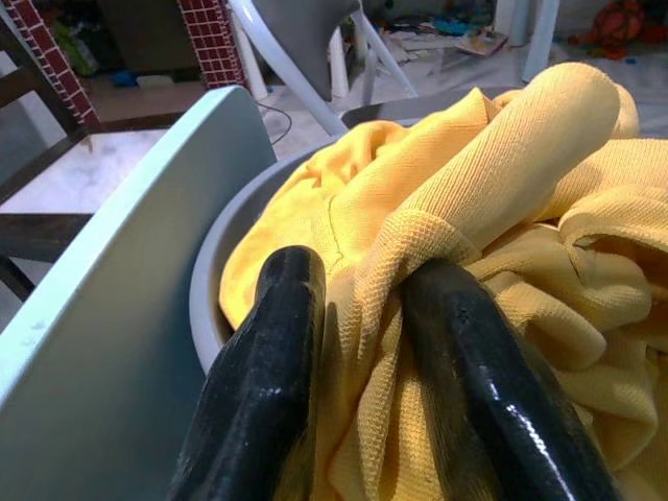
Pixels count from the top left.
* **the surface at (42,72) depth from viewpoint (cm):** 90.8
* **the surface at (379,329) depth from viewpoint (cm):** 8.7
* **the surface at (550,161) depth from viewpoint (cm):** 9.6
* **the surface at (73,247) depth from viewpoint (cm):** 24.7
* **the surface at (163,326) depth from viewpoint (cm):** 28.1
